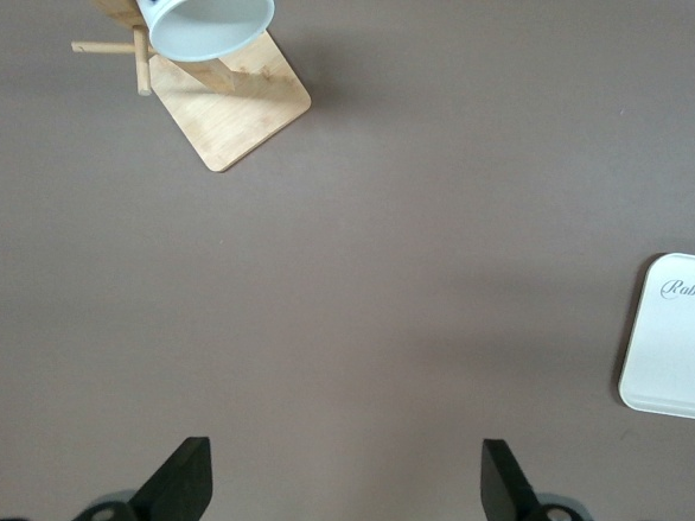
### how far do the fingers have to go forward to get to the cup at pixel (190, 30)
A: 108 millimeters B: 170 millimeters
B

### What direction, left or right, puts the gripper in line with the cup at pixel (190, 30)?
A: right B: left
B

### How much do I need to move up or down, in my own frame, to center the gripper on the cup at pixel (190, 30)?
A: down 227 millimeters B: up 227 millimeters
B

